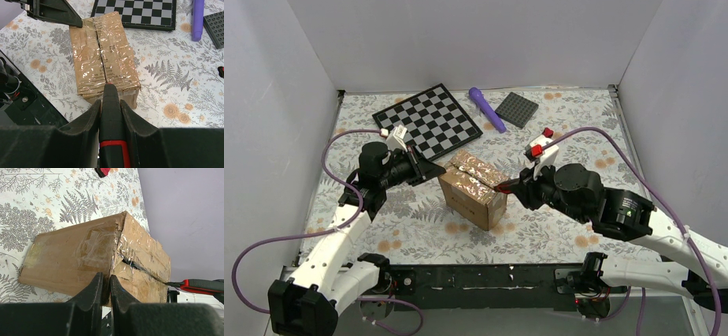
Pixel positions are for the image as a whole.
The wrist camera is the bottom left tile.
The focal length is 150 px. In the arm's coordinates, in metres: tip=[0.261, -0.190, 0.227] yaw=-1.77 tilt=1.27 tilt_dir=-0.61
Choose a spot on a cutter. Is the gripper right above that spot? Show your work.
Cutter: pixel (201, 285)
Where the gripper would land: (22, 281)
Error right in the picture ≈ 0.181 m
Error up in the picture ≈ -0.007 m
Picture right, in the arm's axes = (cos(yaw), sin(yaw)) = (cos(-1.77), sin(-1.77)) = (-0.198, -0.980)
Picture up, in the arm's axes = (-sin(yaw), cos(yaw)) = (0.980, -0.198)
Move = error right × picture right + error up × picture up = 0.181 × (-0.198, -0.980) + (-0.007) × (0.980, -0.198) = (-0.043, -0.176) m
Goal = tip + move = (0.261, -0.190) + (-0.043, -0.176) = (0.218, -0.366) m
Distance to move = √((-0.043)² + (-0.176)²) = 0.181 m
Lined up (within 0.02 m)? 0.181 ≥ 0.02, so no
